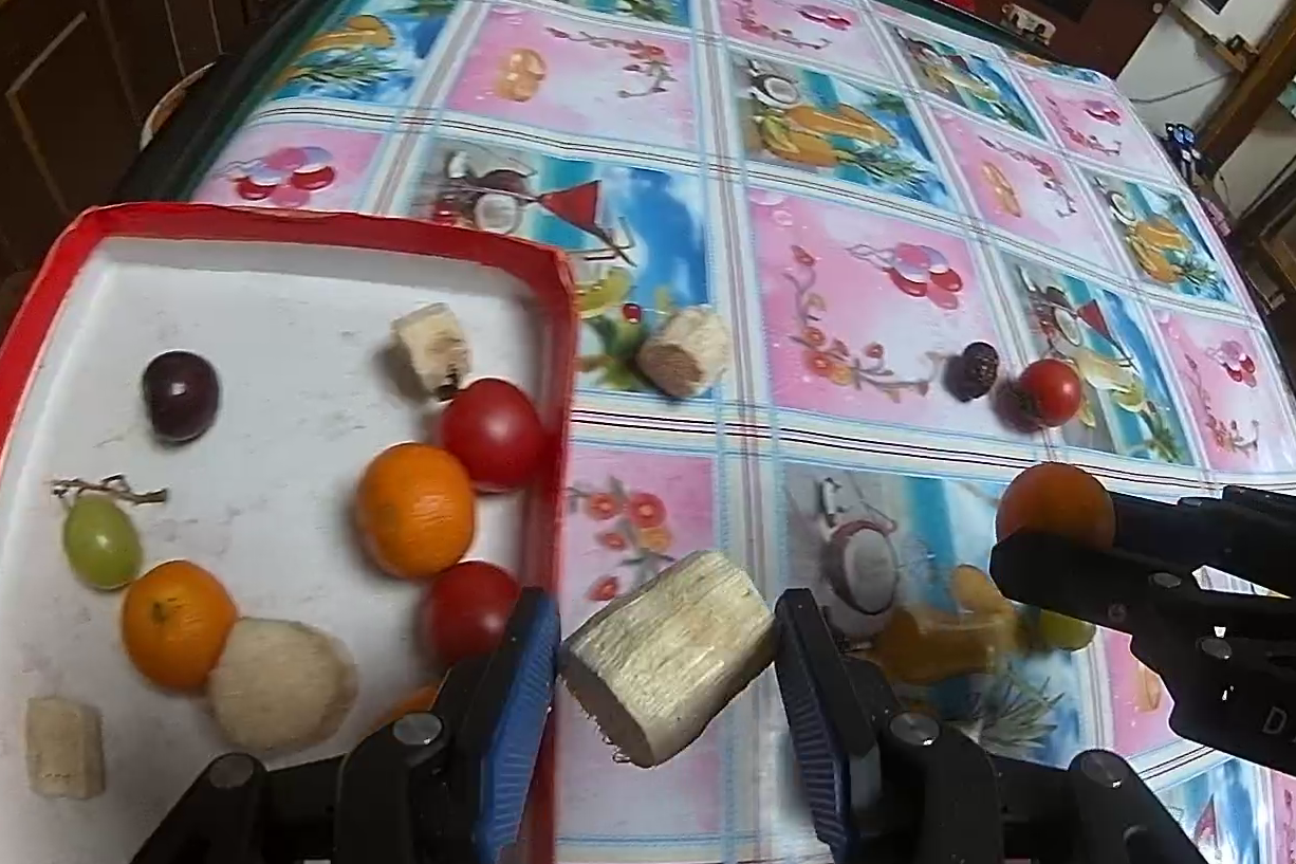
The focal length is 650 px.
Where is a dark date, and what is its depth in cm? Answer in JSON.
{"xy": [976, 369], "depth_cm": 24.6}
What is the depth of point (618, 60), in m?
0.322
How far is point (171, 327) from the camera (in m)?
0.180
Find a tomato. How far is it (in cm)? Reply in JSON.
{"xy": [1050, 393], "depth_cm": 24.0}
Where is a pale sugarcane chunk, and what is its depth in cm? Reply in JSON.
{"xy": [669, 668], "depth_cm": 10.4}
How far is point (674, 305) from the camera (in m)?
0.243
